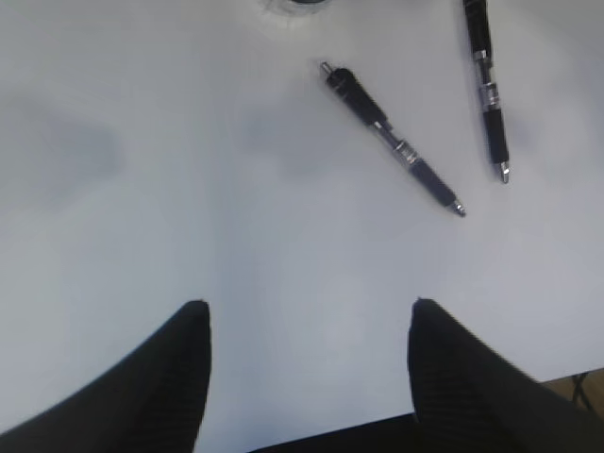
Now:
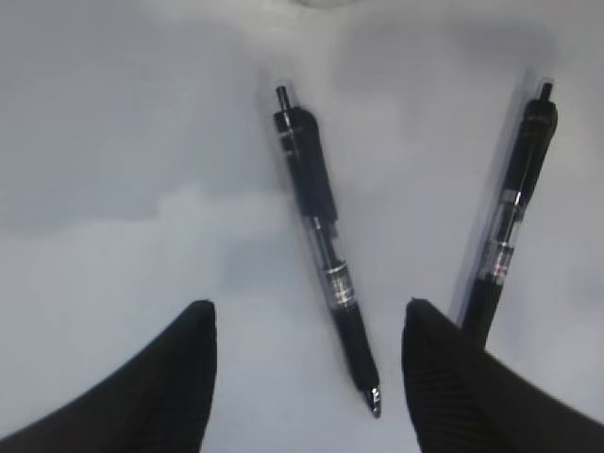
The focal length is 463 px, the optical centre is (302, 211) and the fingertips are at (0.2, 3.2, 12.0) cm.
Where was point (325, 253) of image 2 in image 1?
[390, 140]
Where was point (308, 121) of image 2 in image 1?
[346, 73]
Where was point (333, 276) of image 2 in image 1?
[400, 150]
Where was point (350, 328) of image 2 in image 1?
[424, 175]
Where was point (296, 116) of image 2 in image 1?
[339, 74]
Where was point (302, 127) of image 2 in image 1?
[345, 79]
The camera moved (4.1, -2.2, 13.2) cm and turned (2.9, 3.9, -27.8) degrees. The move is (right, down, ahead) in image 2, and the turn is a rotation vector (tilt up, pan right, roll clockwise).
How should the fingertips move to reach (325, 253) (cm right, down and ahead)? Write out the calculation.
Same point in image 1: (390, 140)
Lens distortion: small
Corrected for the turn = (390, 140) rotated by (-2.9, -3.9, 27.8) degrees = (376, 205)
Parallax in x = 376 - 325 = 51 px
Pixels from centre = 376 - 302 = 74 px
Depth = (focal length · move right - pixels from centre · move ahead) / parallax = (463 · 4.1 - 74 · 13.2) / 51 = (1898.3 - 976.8) / 51 = 921.5 / 51 = 18.1 cm
Right of the camera = (x - centre x) · depth / focal length = (325 - 302) · 18.1 / 463 = 0.9 cm
Down from the camera = (y - centre y) · depth / focal length = (253 - 211) · 18.1 / 463 = 1.6 cm
Offset = (right, down, depth) - fingertips = (0.9, 1.6, 18.1) - (0.2, 3.2, 12.0) = (0.7, -1.6, 6.1) cm
Between the fingers? no
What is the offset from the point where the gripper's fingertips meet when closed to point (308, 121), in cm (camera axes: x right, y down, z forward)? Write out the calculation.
Same point in image 1: (346, 73)
Lens distortion: small
Corrected for the turn = (346, 73) rotated by (-2.9, -3.9, 27.8) degrees = (368, 126)
Parallax in x = 368 - 308 = 60 px
Pixels from centre = 368 - 302 = 66 px
Depth = (focal length · move right - pixels from centre · move ahead) / parallax = (463 · 4.1 - 66 · 13.2) / 60 = (1898.3 - 871.2) / 60 = 1027.1 / 60 = 17.1 cm
Right of the camera = (x - centre x) · depth / focal length = (308 - 302) · 17.1 / 463 = 0.2 cm
Down from the camera = (y - centre y) · depth / focal length = (121 - 211) · 17.1 / 463 = -3.3 cm
Offset = (right, down, depth) - fingertips = (0.2, -3.3, 17.1) - (0.2, 3.2, 12.0) = (0.0, -6.5, 5.1) cm
Between the fingers? no
